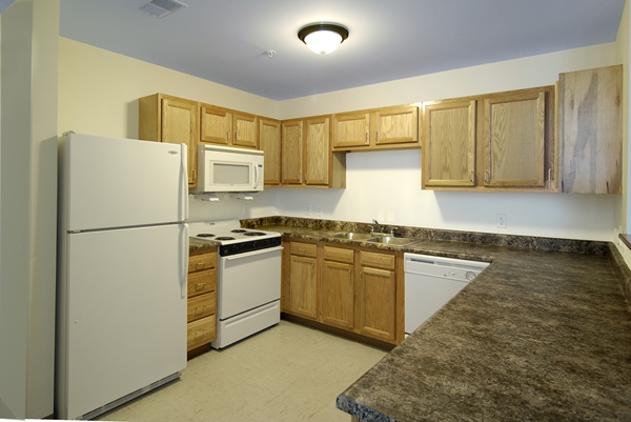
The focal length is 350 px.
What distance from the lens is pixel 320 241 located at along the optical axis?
11.2 ft

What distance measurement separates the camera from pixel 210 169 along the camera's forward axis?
10.5ft

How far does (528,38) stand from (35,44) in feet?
10.4

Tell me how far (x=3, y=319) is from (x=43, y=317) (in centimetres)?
52

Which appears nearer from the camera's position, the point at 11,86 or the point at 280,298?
the point at 11,86

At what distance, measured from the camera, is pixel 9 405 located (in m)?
2.15

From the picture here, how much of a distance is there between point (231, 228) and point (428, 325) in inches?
117

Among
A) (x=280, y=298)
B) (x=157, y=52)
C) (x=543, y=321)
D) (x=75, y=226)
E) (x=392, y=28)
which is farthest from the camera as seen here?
(x=280, y=298)

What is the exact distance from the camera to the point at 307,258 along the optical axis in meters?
3.53

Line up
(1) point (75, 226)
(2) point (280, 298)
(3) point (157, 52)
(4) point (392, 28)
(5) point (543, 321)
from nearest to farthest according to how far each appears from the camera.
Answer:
(5) point (543, 321)
(1) point (75, 226)
(4) point (392, 28)
(3) point (157, 52)
(2) point (280, 298)

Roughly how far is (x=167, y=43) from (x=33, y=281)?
1899 mm

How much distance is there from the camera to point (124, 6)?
2.17 metres

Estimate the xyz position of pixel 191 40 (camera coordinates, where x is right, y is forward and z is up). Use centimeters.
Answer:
(-93, 265, 129)

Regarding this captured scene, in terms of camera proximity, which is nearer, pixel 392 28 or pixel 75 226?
pixel 75 226

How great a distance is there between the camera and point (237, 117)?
3.57 metres

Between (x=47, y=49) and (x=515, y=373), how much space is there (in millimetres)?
2709

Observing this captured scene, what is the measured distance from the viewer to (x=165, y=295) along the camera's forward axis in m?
2.46

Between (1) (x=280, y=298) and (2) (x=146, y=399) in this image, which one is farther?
(1) (x=280, y=298)

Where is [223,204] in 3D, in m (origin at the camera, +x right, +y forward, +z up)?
(-1.00, 3.83, 0.07)

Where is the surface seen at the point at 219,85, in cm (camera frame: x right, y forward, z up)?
(-103, 375, 134)

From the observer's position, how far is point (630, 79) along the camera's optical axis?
1900 millimetres

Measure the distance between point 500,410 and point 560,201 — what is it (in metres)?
2.58

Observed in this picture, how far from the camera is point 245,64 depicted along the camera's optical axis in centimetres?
315
